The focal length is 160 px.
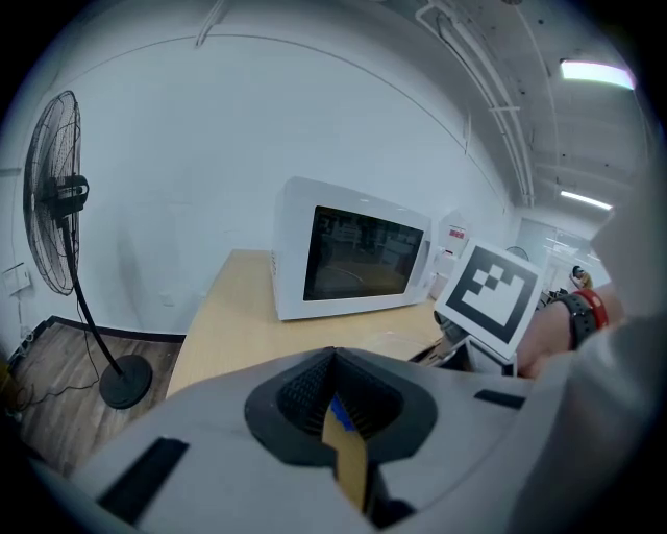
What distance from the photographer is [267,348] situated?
0.226m

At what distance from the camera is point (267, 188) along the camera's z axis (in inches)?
31.72

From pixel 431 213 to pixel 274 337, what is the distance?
1.765 m

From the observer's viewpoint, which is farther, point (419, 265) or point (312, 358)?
point (419, 265)

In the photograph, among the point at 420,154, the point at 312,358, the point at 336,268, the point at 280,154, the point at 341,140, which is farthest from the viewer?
the point at 420,154

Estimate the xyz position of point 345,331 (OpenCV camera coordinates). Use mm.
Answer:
(23, 124, 304)

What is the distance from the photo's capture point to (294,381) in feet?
0.217

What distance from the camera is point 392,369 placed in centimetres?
7.3

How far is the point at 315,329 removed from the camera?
0.295 m

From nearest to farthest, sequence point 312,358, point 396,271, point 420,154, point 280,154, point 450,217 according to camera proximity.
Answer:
1. point 312,358
2. point 396,271
3. point 280,154
4. point 420,154
5. point 450,217

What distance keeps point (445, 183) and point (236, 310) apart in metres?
2.070

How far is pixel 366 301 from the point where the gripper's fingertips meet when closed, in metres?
0.250

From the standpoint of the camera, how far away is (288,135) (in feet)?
2.432

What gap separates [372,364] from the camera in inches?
3.14

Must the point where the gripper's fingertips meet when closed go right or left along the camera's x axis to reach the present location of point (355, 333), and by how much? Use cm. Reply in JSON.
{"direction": "right", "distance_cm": 3.6}

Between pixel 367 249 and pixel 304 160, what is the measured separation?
85.7 cm

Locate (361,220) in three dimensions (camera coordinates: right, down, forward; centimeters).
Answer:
(4.8, -8.7, 26.8)

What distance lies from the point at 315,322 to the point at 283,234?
0.619 feet

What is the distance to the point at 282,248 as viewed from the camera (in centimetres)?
23.3

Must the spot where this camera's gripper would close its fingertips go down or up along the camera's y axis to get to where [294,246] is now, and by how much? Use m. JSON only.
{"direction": "up", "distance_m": 0.090}

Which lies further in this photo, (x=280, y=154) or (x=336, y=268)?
(x=280, y=154)

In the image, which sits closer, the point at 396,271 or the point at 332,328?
the point at 332,328

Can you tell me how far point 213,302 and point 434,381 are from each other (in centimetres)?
39.6

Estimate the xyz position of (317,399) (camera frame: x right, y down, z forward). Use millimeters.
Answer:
(-10, 80, 80)

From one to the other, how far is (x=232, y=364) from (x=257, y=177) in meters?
0.922

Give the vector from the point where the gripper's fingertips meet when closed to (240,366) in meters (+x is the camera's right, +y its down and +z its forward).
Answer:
(-0.140, 0.084, 0.073)

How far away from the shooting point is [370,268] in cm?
32.2
